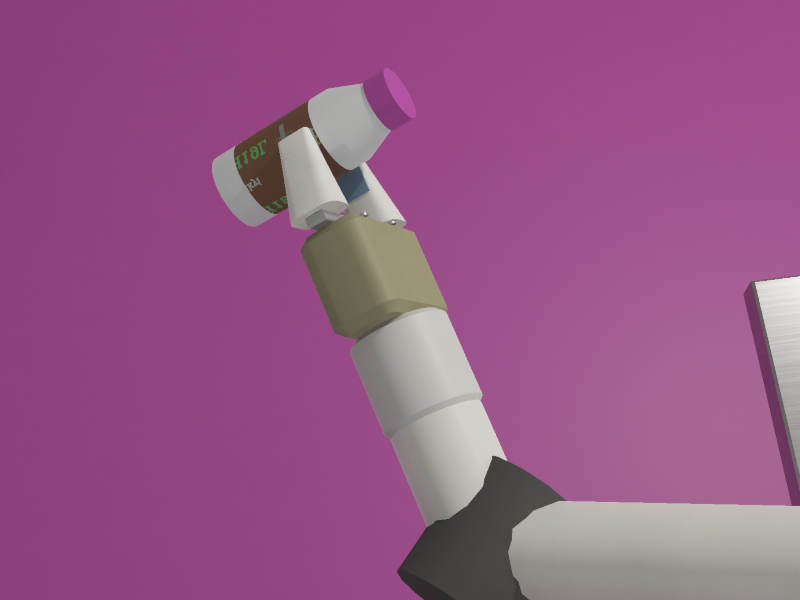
Please tell me the depth of pixel column 630, row 209 as seen from the camera. (Unit: meters) A rough figure will do. Digits only.
1.9

Give me the range from the camera to the bottle @ column 336, row 134. (Unit: meters) A rough figure will do. Digits only.
0.8

how far the bottle @ column 336, row 134 from pixel column 31, row 246
(Unit: meters) A rough figure will do. Digits only.
1.1

